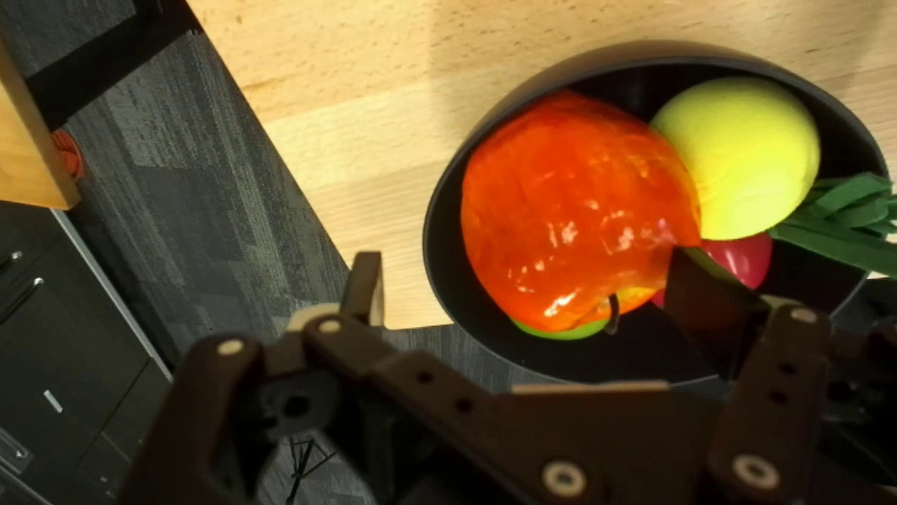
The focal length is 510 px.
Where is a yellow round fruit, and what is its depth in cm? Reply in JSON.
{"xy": [742, 155], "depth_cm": 16.8}
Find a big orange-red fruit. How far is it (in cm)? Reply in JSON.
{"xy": [575, 203], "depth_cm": 15.3}
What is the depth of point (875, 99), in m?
0.212
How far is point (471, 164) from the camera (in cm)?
18.2
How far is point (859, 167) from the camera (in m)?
0.177
